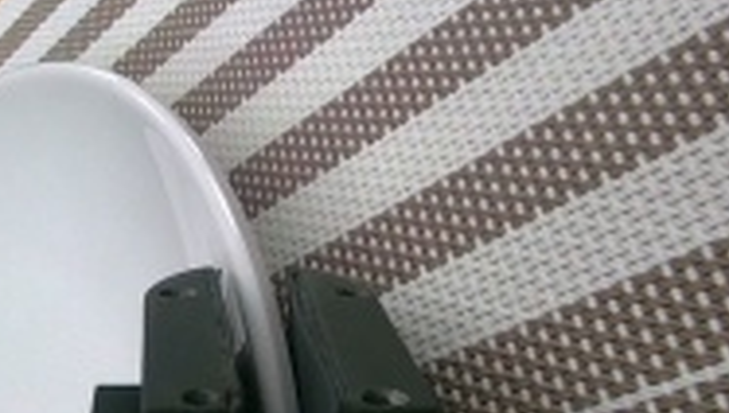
Out of the surface at (x=9, y=157) and the surface at (x=122, y=216), the one further from the camera is the surface at (x=9, y=157).
Out of the surface at (x=263, y=91) and the surface at (x=707, y=356), the one further from the camera is the surface at (x=263, y=91).
Out of the surface at (x=606, y=278) and the surface at (x=165, y=134), the one further from the camera is the surface at (x=165, y=134).
Seen from the camera, the surface at (x=621, y=153) lies at a depth of 0.101m.
Between the surface at (x=165, y=134) and the surface at (x=707, y=356), the distance is 0.071m.
